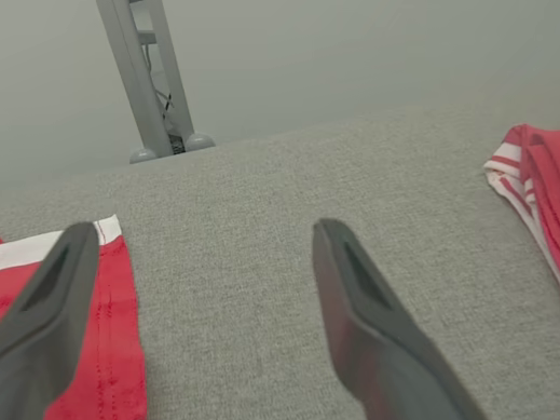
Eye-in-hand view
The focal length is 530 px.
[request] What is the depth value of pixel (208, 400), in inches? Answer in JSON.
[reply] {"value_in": 7.7}
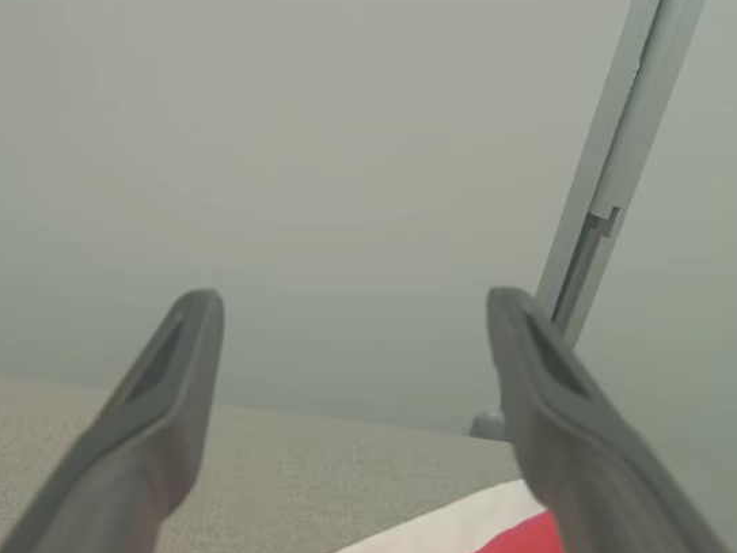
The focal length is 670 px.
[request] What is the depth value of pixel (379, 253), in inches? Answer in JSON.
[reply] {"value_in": 27.2}
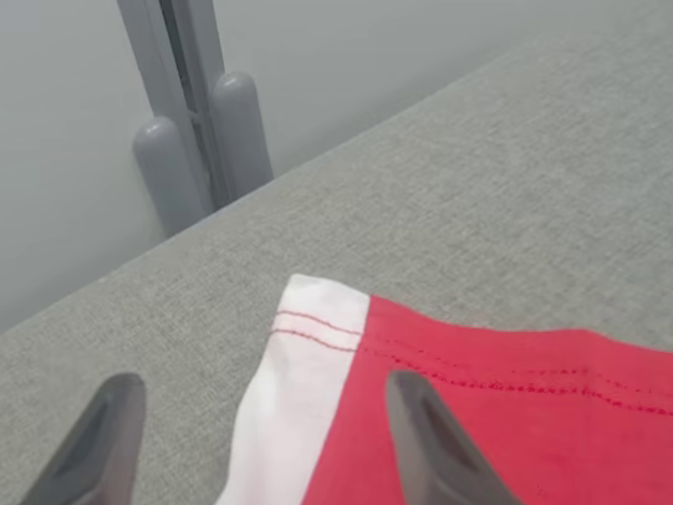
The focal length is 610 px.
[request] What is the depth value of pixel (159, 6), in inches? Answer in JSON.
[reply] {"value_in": 17.5}
